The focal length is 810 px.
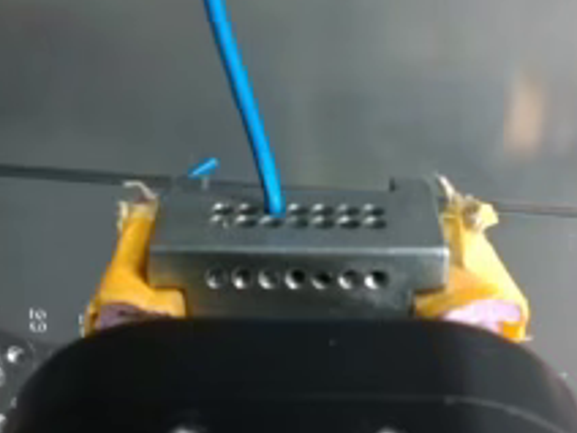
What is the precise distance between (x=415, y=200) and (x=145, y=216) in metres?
0.04

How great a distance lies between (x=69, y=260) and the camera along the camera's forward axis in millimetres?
288

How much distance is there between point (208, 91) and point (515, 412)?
192mm

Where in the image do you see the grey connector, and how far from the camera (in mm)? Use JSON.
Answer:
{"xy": [292, 249], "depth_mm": 116}

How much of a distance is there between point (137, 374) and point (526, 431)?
0.04 metres

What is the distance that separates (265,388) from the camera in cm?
8.0

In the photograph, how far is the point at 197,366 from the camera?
0.08 m

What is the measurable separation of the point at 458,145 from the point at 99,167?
11.9 cm

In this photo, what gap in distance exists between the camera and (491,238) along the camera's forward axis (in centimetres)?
24.4

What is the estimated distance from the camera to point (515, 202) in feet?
0.79

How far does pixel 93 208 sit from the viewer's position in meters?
0.28

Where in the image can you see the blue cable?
[229, 39]

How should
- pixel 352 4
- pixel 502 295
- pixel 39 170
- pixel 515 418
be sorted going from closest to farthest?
pixel 515 418
pixel 502 295
pixel 352 4
pixel 39 170

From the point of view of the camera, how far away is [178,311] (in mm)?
119

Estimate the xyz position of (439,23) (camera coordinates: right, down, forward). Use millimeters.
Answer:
(43, -55, 231)

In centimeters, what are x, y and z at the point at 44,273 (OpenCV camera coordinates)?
(-8.7, 2.0, 29.3)

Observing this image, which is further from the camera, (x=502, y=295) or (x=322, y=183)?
(x=322, y=183)

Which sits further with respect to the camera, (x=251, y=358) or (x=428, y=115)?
(x=428, y=115)

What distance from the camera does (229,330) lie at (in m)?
0.09
